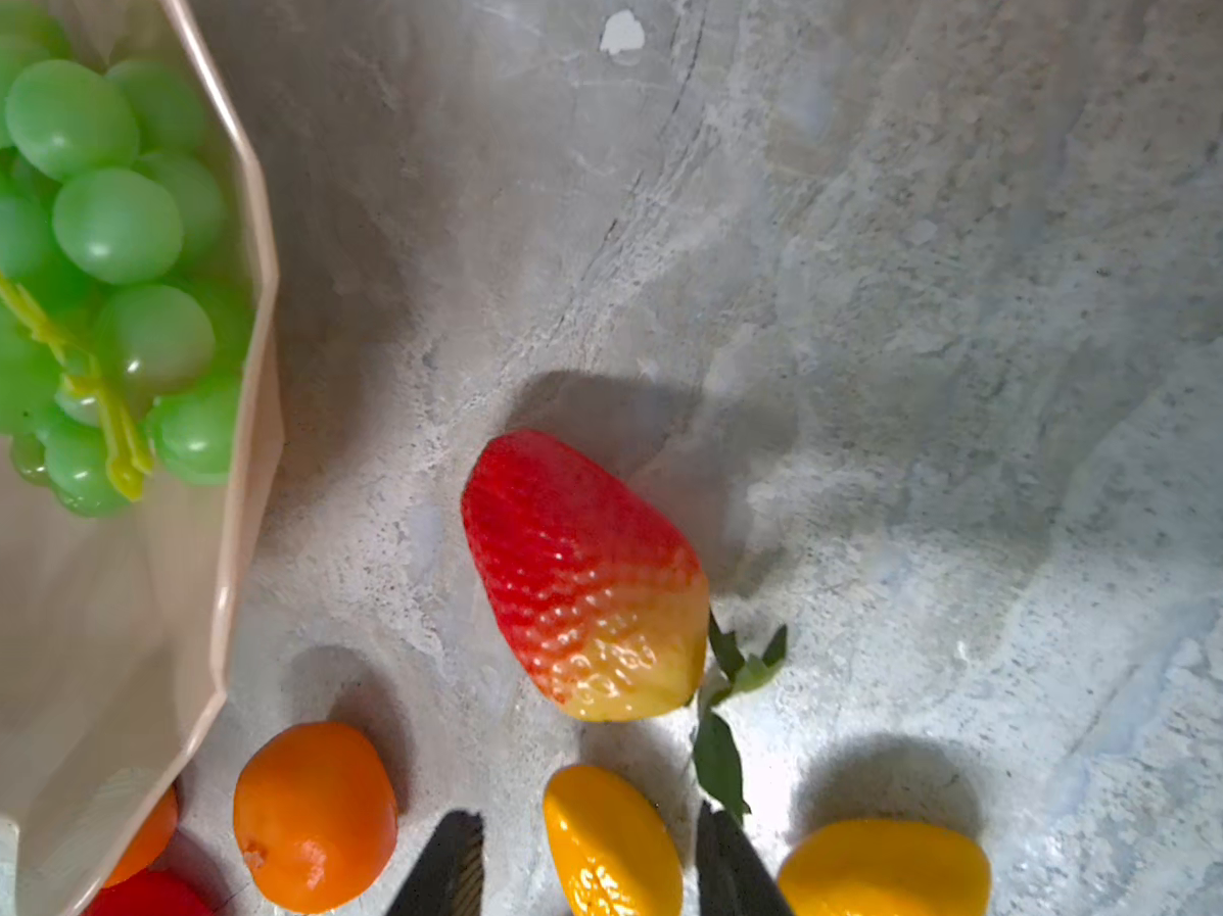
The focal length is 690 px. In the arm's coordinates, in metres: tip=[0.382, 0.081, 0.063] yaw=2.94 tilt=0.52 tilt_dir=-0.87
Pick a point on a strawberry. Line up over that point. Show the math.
Strawberry: pixel (592, 577)
Spot straight below the gripper: (647, 732)
Offset right in the image: about -0.009 m
Offset up in the image: about 0.026 m
Image right, in the arm's axes = (cos(yaw), sin(yaw)) = (cos(2.94), sin(2.94)) = (-0.980, 0.200)
Image up, in the arm's axes = (-sin(yaw), cos(yaw)) = (-0.200, -0.980)
Move = offset right * image right + offset up * image up = -0.009 * (-0.980, 0.200) + 0.026 * (-0.200, -0.980) = (0.004, -0.027) m
Target = tip + move = (0.382, 0.081) + (0.004, -0.027) = (0.386, 0.054) m
Length of the move = sqrt(0.004^2 + (-0.027)^2) = 0.027 m
Lined up already (within 0.02 m)? 0.027 >= 0.02, so no
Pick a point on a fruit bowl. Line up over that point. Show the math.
Fruit bowl: pixel (13, 632)
Spot straight below the gripper: (647, 732)
Offset right in the image: about -0.189 m
Offset up in the image: about -0.013 m (measured parallel to the ground, though from here the point appears above the landing spot)
Image right, in the arm's axes = (cos(yaw), sin(yaw)) = (cos(2.94), sin(2.94)) = (-0.980, 0.200)
Image up, in the arm's axes = (-sin(yaw), cos(yaw)) = (-0.200, -0.980)
Move = offset right * image right + offset up * image up = -0.189 * (-0.980, 0.200) + (-0.013) * (-0.200, -0.980) = (0.188, -0.025) m
Target = tip + move = (0.382, 0.081) + (0.188, -0.025) = (0.570, 0.056) m
Length of the move = sqrt(0.188^2 + (-0.025)^2) = 0.190 m
Lined up already (within 0.02 m)? 0.190 >= 0.02, so no
